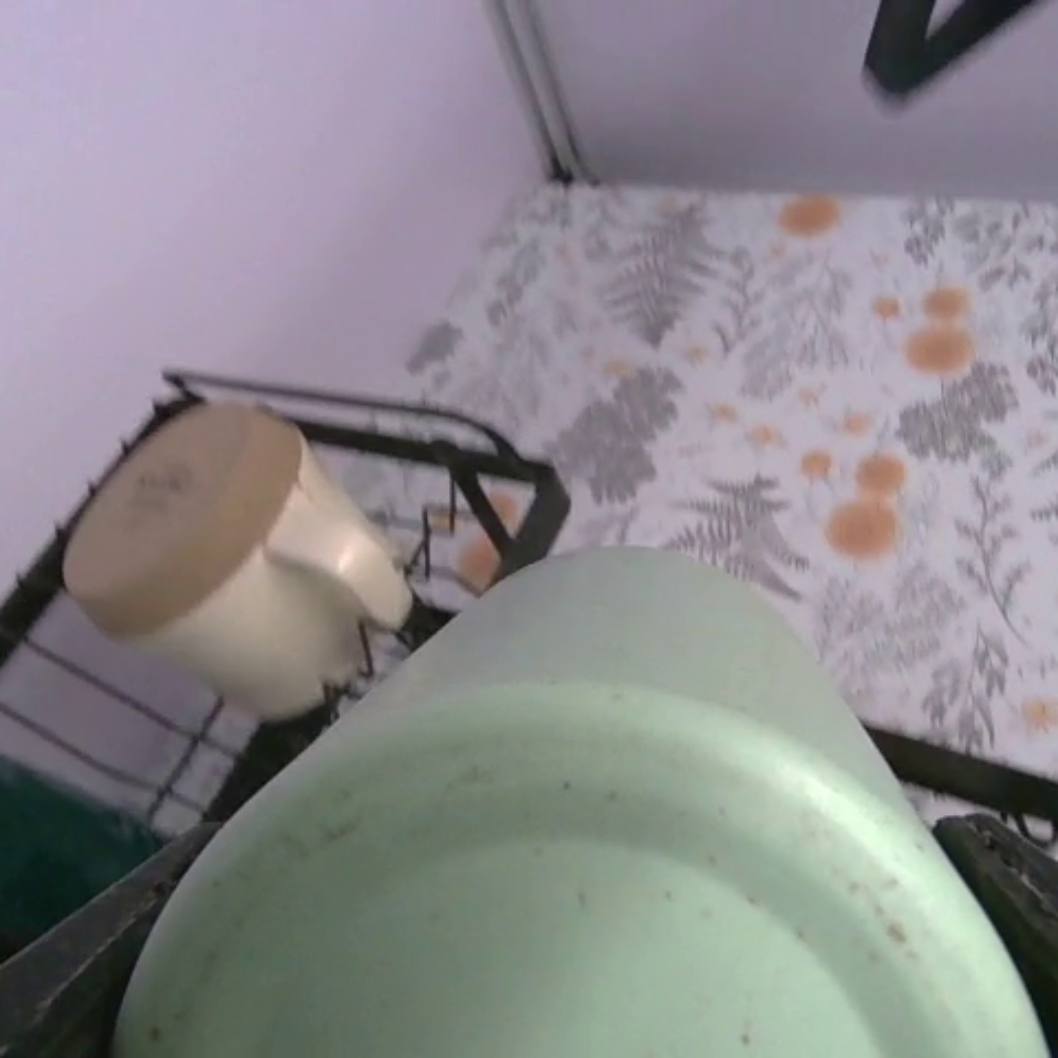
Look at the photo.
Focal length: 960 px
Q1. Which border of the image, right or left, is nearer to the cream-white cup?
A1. left

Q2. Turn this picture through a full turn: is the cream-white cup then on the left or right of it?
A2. left

